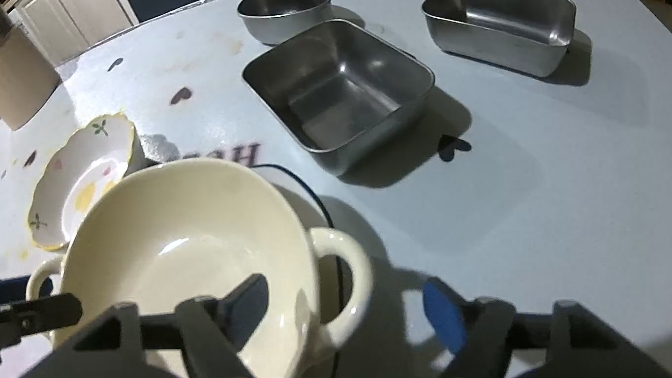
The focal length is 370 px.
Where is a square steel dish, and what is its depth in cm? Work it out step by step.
Location: (342, 90)
Opposite edges: (287, 130), (387, 43)
Apparent span = sqrt((387 - 287)^2 + (130 - 43)^2) = 133 px
Actual span: about 10.6 cm
Depth = focal length * actual span / apparent span = 370 * 10.6 / 133 = 29.5 cm
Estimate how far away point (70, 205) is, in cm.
28.9
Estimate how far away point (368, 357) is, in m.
0.19
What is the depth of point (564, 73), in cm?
27.7
